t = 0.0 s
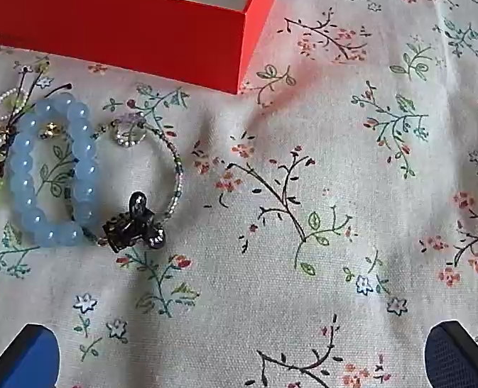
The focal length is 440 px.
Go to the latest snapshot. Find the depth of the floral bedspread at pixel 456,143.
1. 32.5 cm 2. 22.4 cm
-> 2.
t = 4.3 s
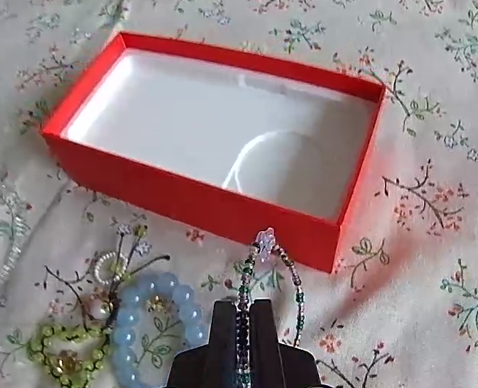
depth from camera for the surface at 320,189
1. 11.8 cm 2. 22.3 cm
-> 2.
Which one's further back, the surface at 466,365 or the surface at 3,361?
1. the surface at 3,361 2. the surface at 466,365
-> 1.
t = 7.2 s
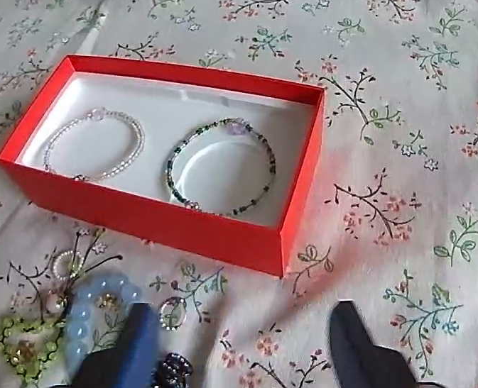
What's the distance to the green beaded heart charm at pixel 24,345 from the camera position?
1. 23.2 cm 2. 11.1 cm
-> 1.
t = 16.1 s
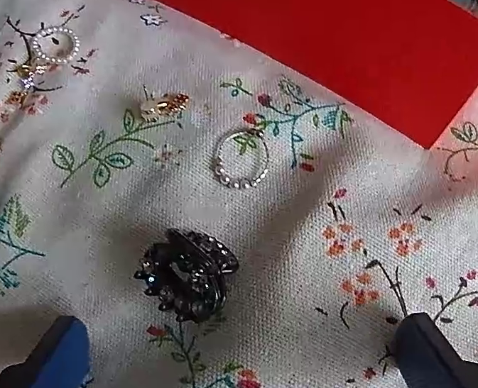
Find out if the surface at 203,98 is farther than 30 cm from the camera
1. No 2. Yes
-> 1.
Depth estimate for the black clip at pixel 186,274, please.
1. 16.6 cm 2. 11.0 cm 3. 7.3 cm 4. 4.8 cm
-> 2.
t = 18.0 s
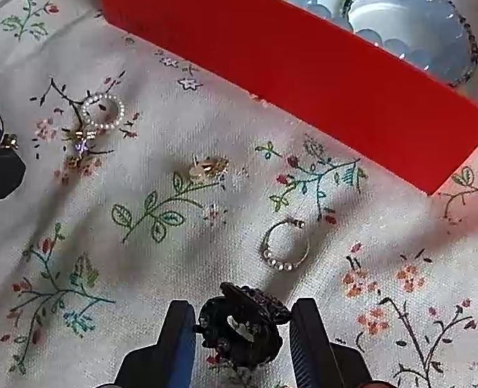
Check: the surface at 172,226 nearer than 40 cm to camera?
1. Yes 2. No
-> 1.
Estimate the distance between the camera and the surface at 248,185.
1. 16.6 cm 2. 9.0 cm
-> 1.
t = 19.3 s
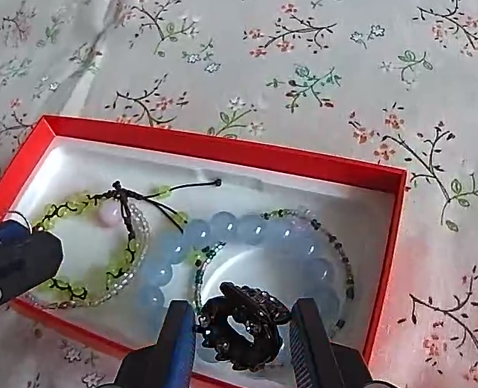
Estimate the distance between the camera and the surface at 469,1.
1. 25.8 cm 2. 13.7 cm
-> 1.
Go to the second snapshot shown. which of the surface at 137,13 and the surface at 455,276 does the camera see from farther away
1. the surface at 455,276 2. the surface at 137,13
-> 2.
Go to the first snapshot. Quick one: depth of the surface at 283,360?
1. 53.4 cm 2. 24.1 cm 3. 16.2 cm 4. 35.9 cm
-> 3.
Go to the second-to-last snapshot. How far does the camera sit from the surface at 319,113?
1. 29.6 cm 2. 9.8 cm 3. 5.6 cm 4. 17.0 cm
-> 4.
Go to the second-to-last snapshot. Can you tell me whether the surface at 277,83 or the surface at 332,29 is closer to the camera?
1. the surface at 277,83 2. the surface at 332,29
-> 2.
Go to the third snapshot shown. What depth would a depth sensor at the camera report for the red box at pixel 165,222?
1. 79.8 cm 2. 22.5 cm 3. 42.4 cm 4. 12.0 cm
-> 2.
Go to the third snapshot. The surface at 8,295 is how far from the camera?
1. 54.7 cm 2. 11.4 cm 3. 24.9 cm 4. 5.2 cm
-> 3.
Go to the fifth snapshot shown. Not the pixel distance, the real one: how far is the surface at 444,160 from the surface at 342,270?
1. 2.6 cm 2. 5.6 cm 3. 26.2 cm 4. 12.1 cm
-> 2.
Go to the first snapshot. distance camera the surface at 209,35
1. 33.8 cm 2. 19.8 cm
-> 2.
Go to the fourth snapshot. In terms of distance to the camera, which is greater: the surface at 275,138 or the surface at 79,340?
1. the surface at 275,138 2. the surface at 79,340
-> 1.
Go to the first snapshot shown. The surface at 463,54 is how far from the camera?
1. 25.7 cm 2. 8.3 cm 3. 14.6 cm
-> 1.
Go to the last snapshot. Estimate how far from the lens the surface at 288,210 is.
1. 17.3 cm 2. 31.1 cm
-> 1.
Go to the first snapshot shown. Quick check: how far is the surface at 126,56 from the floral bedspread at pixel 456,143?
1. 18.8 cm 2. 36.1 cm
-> 1.
